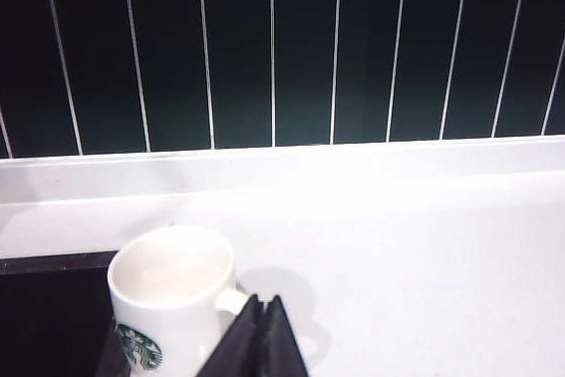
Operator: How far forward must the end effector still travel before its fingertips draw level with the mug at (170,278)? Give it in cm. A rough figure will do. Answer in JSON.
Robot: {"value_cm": 18}
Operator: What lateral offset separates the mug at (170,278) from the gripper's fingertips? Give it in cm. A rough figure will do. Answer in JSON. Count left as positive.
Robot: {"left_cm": 11}
